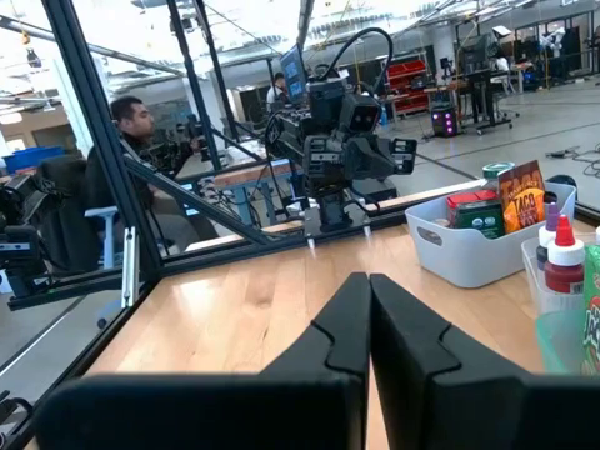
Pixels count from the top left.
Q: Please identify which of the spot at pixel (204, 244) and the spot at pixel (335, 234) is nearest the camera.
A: the spot at pixel (335, 234)
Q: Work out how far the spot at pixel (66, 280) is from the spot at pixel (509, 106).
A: about 683.3 cm
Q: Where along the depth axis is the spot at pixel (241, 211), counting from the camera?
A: about 204.3 cm
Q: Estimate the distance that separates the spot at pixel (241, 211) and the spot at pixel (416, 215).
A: about 152.0 cm
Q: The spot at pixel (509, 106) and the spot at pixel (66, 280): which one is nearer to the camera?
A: the spot at pixel (66, 280)
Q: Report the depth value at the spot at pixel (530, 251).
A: about 40.0 cm
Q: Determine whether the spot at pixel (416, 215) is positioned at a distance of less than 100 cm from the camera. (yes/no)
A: yes
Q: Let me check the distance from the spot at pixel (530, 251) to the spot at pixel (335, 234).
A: about 40.1 cm
